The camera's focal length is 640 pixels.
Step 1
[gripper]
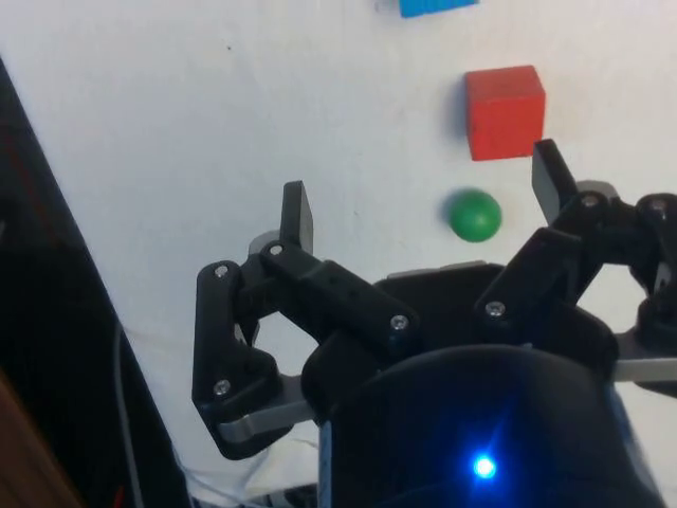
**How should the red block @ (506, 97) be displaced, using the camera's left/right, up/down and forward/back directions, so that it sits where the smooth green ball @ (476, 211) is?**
left by 0.003 m, then down by 0.071 m, then forward by 0.080 m

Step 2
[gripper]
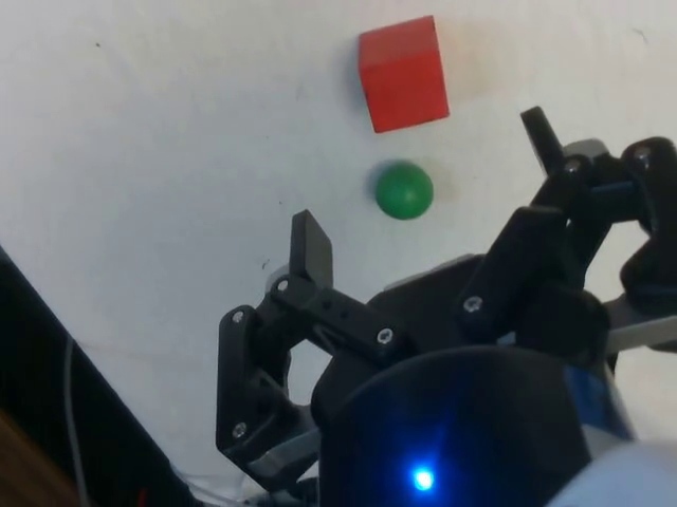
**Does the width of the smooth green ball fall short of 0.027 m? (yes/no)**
no

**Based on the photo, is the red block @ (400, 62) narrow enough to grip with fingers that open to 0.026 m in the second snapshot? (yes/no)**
no

